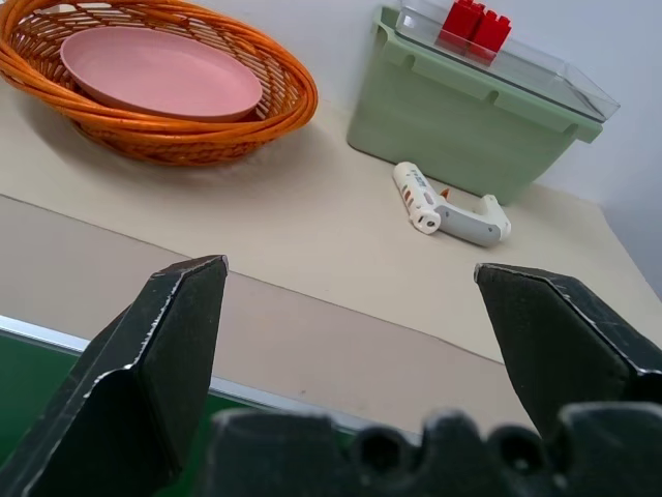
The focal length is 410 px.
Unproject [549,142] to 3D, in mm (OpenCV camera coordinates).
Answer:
(248, -117, 448)

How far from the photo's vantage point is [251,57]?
18.57 inches

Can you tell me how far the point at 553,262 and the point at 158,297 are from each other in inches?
19.37

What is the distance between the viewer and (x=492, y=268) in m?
0.10

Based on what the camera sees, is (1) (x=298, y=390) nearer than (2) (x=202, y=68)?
Yes

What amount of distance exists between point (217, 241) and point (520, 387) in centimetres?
26.4

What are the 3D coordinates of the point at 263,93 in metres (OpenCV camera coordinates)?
(-0.070, -0.172, 0.452)

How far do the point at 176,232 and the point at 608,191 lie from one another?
0.62 meters

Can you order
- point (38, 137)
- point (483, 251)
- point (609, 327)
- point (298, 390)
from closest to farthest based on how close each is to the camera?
point (609, 327)
point (298, 390)
point (38, 137)
point (483, 251)

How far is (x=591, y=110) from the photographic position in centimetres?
42.6

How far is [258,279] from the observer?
0.30 metres

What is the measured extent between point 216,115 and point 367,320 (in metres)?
0.22

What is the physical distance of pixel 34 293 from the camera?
23.5 cm

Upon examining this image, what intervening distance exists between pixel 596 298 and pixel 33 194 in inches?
13.38

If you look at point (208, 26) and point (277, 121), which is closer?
point (277, 121)

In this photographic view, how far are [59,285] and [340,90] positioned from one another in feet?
1.43

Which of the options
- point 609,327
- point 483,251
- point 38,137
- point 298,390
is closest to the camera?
point 609,327

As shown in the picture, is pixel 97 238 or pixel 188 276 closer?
pixel 188 276

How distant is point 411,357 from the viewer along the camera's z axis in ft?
0.96

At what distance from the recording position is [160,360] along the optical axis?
6.2 centimetres

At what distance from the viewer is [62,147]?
0.33 m

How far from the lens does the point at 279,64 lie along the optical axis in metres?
0.46

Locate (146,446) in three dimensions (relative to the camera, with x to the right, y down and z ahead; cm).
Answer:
(-2.8, 3.1, 6.3)
